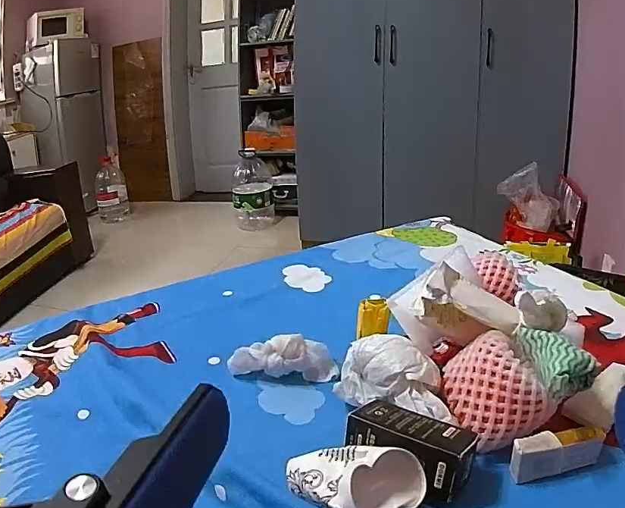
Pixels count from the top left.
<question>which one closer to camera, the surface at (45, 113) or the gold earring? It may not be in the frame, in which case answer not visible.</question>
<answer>not visible</answer>
